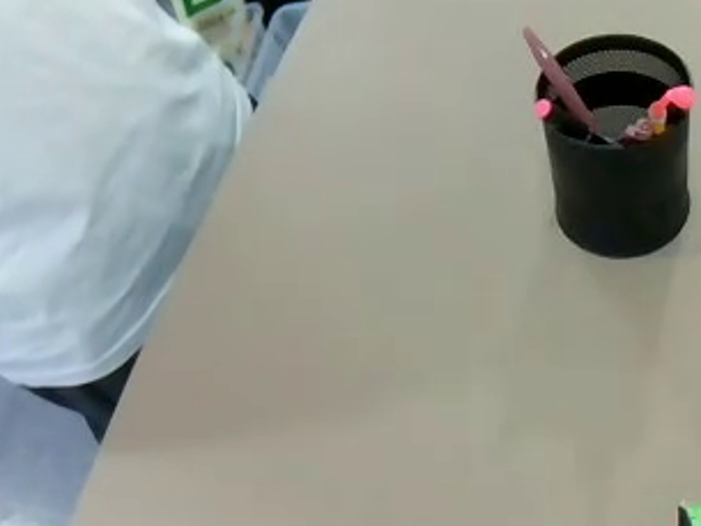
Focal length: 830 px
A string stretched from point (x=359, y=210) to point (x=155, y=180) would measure 207 millimetres.
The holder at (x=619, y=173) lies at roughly 406 millimetres from the camera.
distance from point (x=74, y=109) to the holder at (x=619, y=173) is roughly 395 millimetres
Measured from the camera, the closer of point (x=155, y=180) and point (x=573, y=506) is point (x=573, y=506).
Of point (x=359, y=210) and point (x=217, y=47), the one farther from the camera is point (x=217, y=47).
